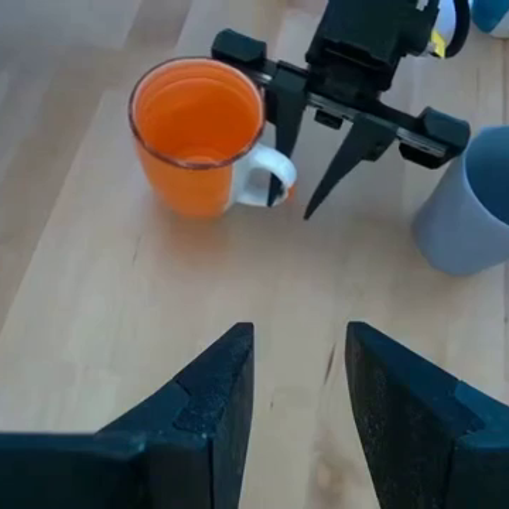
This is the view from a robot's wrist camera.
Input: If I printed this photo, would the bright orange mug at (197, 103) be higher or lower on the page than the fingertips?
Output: higher
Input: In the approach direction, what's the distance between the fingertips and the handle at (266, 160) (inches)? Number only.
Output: 8.5
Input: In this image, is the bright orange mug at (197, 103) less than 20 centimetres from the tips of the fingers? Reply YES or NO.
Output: NO
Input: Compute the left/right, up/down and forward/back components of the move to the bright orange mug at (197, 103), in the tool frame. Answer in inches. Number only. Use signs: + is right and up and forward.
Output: (-2.1, 1.9, 9.6)
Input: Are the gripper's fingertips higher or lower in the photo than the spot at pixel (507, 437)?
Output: higher
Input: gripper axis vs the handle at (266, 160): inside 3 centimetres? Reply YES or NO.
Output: YES
